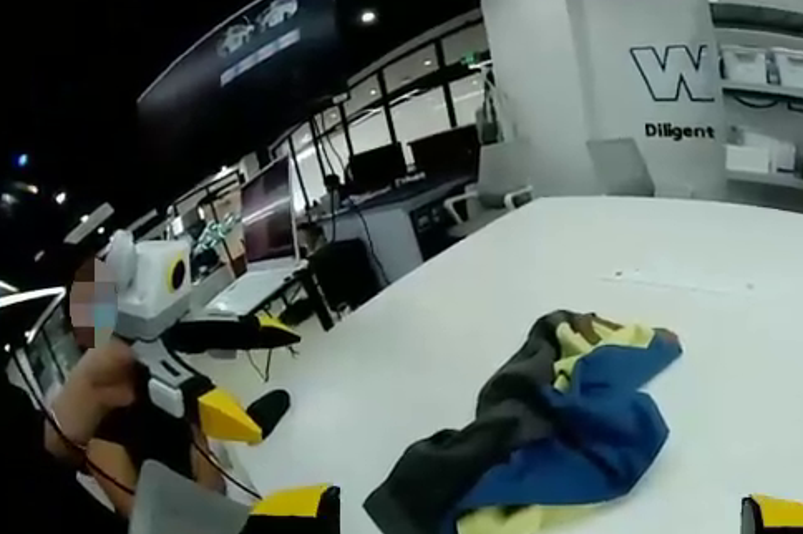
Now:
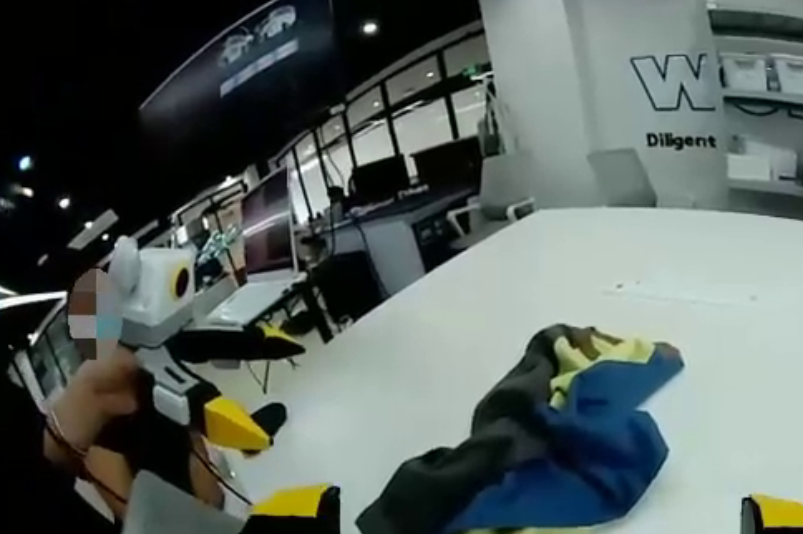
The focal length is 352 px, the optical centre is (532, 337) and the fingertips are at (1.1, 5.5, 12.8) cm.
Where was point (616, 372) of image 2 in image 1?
[617, 356]
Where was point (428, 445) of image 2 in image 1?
[433, 428]
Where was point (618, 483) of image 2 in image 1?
[620, 461]
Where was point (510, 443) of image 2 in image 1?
[516, 423]
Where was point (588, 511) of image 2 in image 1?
[592, 489]
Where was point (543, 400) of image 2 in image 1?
[547, 383]
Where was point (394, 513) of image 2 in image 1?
[401, 493]
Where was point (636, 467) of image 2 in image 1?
[638, 446]
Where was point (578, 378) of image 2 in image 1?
[581, 362]
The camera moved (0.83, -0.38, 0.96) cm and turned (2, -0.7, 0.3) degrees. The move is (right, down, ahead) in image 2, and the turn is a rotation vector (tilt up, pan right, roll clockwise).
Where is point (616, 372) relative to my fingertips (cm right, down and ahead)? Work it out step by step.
Same point in image 1: (617, 356)
Lens distortion: small
Without the rotation = (617, 356) rotated by (-2, 0.7, -0.3) degrees = (622, 368)
Shift in x = 622 − 616 = 6 px, too small to triangulate
Depth by eye ≈ 33.5 cm
Right of the camera ≈ 8.2 cm
Down from the camera ≈ 3.4 cm
From the fingertips = (right, down, depth) − fingertips = (8.2, 3.4, 33.5) − (1.1, 5.5, 12.8) = (7.1, -2.1, 20.7) cm
Between the fingers? no
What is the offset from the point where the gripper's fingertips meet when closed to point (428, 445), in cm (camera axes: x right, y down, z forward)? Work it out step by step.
Same point in image 1: (433, 428)
Lens distortion: small
Without the rotation = (433, 428) rotated by (-2, 0.7, -0.3) degrees = (437, 441)
Shift in x = 437 − 428 = 9 px, too small to triangulate
Depth by eye ≈ 34.9 cm
Right of the camera ≈ -10.9 cm
Down from the camera ≈ 11.4 cm
From the fingertips = (right, down, depth) − fingertips = (-10.9, 11.4, 34.9) − (1.1, 5.5, 12.8) = (-12.0, 5.9, 22.1) cm
Between the fingers? no
